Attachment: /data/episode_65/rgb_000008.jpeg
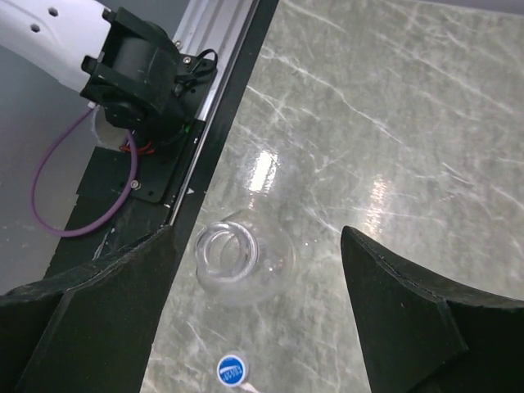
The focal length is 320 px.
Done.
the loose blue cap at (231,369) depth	31.8 centimetres
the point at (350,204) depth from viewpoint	36.1 centimetres
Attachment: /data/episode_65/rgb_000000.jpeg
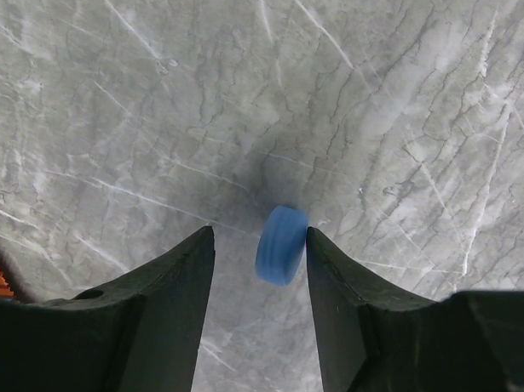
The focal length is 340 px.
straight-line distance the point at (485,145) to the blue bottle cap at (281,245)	9.5 centimetres
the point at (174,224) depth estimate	15.7 centimetres
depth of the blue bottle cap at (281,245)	13.8 centimetres
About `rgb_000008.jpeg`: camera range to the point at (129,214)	38.5 centimetres
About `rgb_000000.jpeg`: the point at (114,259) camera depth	16.7 centimetres
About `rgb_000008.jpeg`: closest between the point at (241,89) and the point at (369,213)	the point at (369,213)
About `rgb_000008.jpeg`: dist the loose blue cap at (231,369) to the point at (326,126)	28.7 centimetres
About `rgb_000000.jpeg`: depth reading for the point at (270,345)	20.5 centimetres
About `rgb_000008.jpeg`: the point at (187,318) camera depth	35.0 centimetres
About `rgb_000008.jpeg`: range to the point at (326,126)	38.9 centimetres
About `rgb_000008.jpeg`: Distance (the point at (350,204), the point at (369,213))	2.3 centimetres
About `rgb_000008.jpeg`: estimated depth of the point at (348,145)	37.9 centimetres
